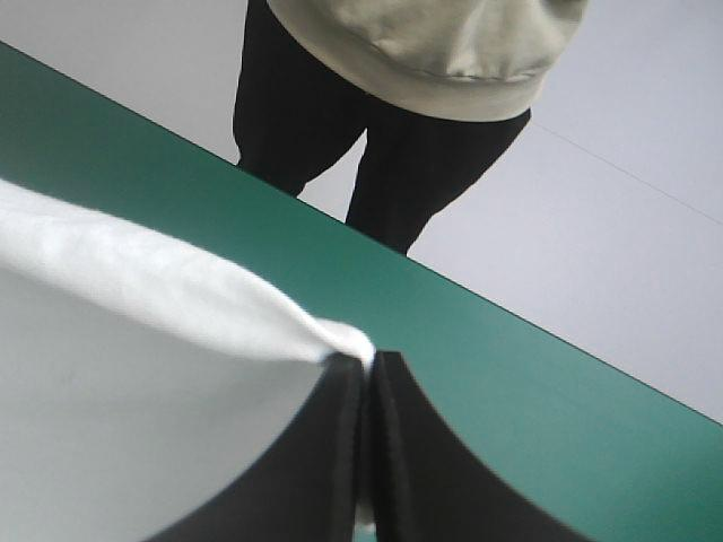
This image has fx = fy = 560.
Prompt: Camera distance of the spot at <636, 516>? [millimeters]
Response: 410

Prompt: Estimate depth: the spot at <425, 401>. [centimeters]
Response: 9.6

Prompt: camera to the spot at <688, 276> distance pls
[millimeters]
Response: 1862

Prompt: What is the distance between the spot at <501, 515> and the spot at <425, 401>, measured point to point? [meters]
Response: 0.032

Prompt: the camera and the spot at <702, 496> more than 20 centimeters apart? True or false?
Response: True

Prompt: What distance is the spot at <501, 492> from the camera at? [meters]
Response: 0.070

